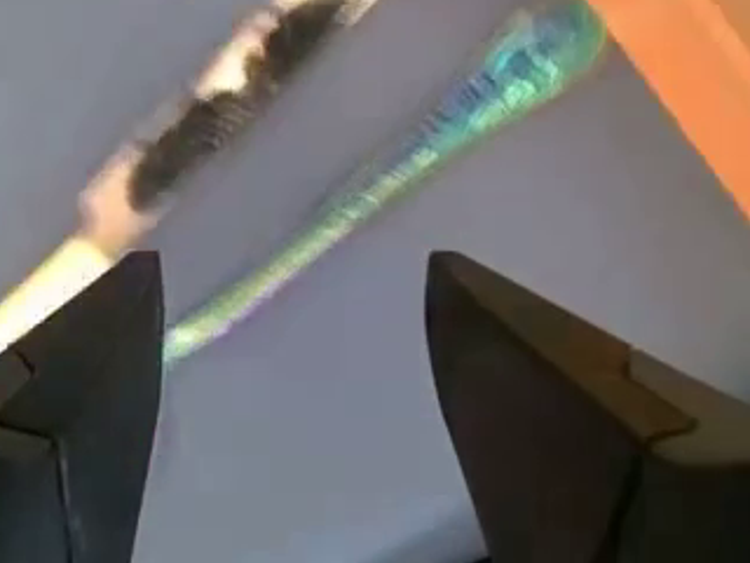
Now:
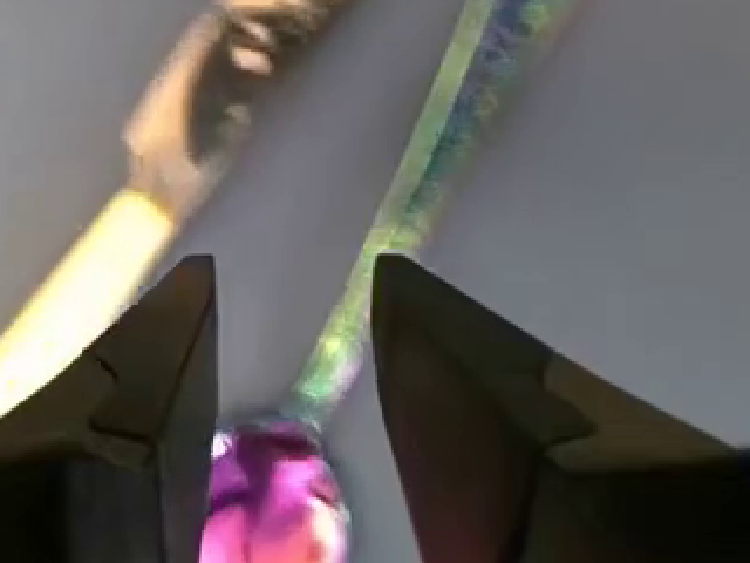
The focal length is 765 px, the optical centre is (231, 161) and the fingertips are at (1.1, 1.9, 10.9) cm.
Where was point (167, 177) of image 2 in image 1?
[110, 229]
